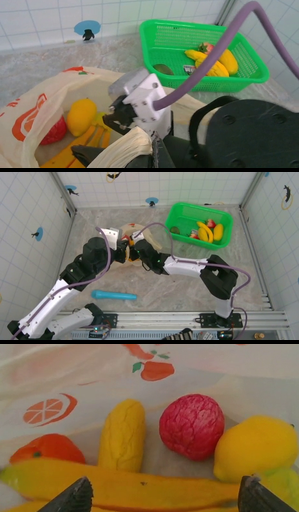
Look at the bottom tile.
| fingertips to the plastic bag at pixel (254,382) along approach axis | 25.5 cm |
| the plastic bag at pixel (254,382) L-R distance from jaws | 12.6 cm to the right |
